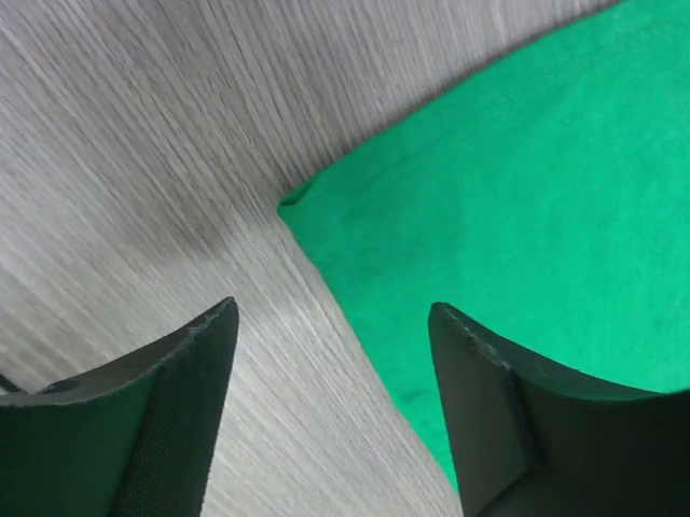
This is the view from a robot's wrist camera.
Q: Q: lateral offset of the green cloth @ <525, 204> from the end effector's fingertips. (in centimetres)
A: I'd say 8.7cm to the right.
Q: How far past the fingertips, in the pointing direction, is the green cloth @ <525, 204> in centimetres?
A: Roughly 6.3cm.
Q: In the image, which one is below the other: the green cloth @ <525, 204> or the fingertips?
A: In the image, the fingertips are below the green cloth @ <525, 204>.
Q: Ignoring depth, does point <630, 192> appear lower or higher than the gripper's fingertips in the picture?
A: In the picture, point <630, 192> appears higher than the gripper's fingertips.
